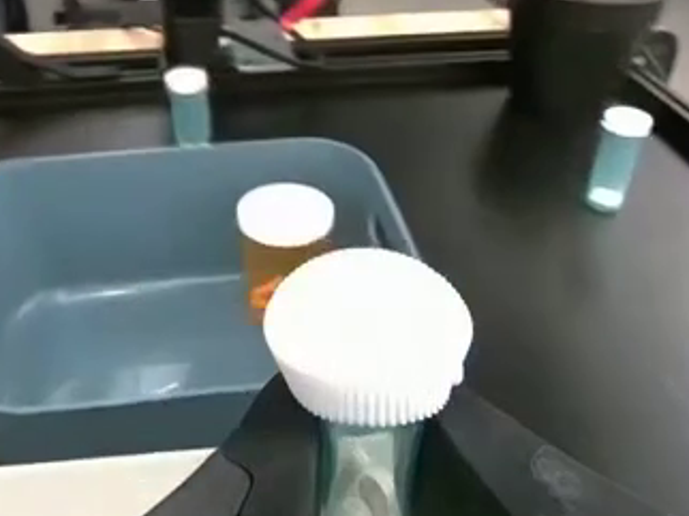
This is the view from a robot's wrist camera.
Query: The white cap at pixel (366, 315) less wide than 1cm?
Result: no
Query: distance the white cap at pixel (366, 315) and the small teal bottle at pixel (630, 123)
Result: about 39.2cm
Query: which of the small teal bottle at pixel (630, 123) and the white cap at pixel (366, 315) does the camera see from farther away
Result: the small teal bottle
